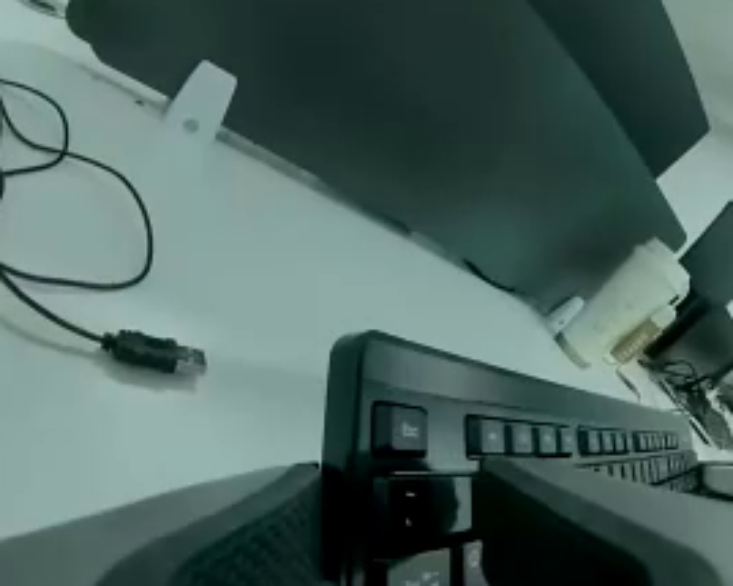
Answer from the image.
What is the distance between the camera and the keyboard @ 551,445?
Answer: I'd say 126 mm.
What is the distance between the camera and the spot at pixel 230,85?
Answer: I'd say 294 mm.
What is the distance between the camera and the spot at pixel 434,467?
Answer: I'd say 106 mm.
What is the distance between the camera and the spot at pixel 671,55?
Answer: I'd say 482 mm.
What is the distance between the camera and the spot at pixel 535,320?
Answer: I'd say 564 mm.
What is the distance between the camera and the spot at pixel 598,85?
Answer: I'd say 504 mm.
